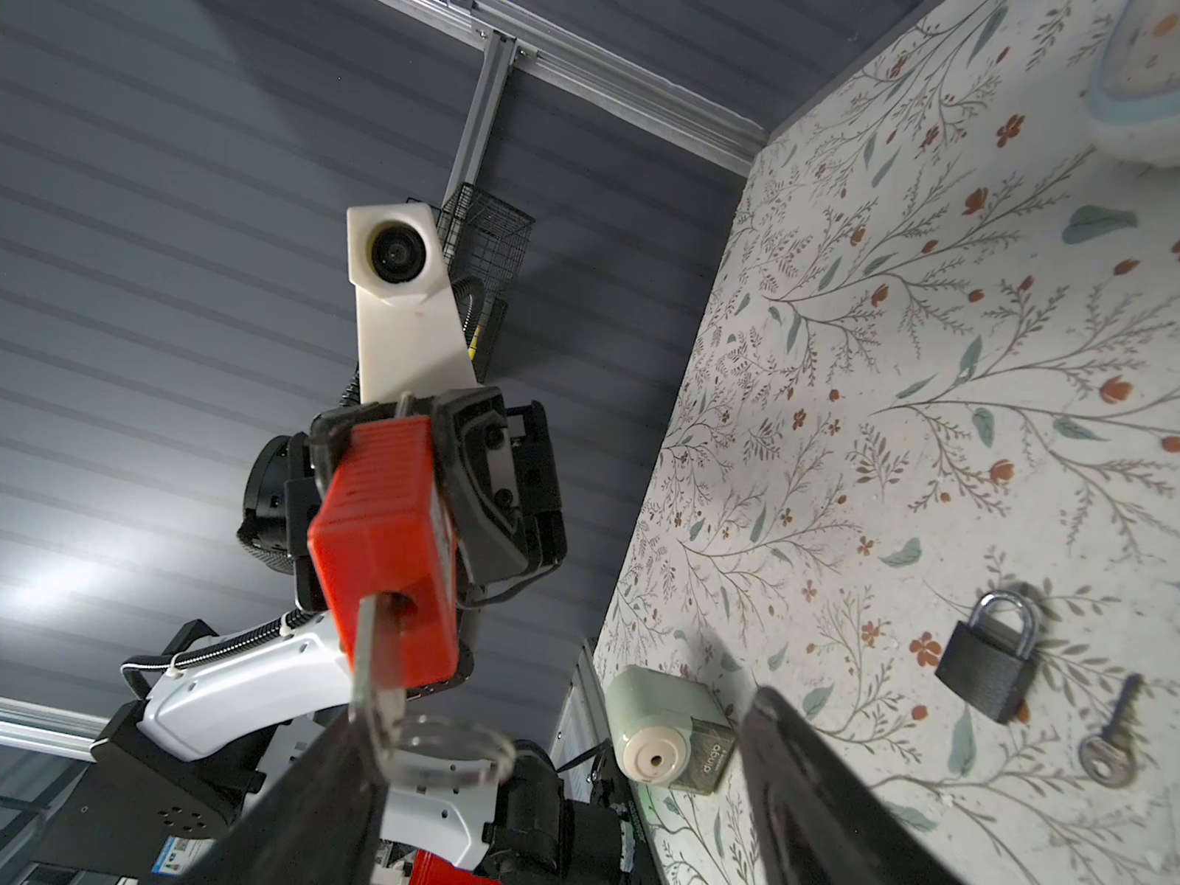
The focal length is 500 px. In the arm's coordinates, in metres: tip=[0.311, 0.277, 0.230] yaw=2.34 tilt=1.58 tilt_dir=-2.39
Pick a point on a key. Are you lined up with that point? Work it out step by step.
Key: pixel (366, 652)
Going straight down, the gripper lands at: (565, 714)
Error right in the image ≈ 0.005 m, ignoring height (the point only appears left of the landing spot because of the viewpoint)
Error up in the image ≈ -0.003 m
Image right, in the arm's axes = (cos(yaw), sin(yaw)) = (cos(2.34), sin(2.34)) = (-0.696, 0.718)
Image up, in the arm's axes = (-sin(yaw), cos(yaw)) = (-0.718, -0.696)
Move = error right × image right + error up × image up = 0.005 × (-0.696, 0.718) + (-0.003) × (-0.718, -0.696) = (-0.001, 0.006) m
Target = tip + move = (0.311, 0.277) + (-0.001, 0.006) = (0.310, 0.283) m
Distance to move = √((-0.001)² + 0.006²) = 0.006 m
Lined up (within 0.02 m)? 0.006 < 0.02, so yes
